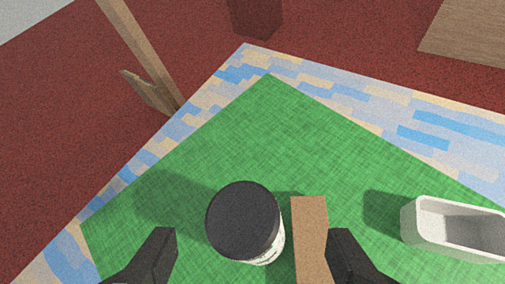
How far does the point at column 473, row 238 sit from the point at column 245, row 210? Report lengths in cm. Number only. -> 26.7
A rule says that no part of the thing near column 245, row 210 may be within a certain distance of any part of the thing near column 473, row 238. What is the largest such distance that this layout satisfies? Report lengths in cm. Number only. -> 13.7
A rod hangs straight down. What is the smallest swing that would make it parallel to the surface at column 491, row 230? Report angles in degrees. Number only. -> 0
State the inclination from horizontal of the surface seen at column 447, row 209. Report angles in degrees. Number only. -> 90
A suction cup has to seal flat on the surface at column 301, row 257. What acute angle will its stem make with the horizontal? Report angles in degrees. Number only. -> 90
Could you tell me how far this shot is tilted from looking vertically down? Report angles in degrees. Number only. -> 33
